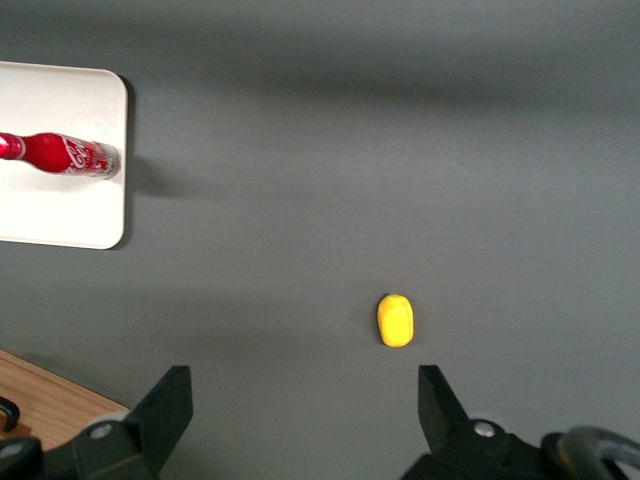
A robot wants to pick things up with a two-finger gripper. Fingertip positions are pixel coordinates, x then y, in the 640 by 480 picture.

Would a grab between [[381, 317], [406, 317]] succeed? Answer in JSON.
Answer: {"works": false, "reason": "too_narrow"}

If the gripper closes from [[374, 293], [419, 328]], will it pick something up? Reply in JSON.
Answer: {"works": true}

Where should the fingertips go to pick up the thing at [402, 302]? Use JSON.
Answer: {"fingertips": [[371, 318], [416, 316]]}

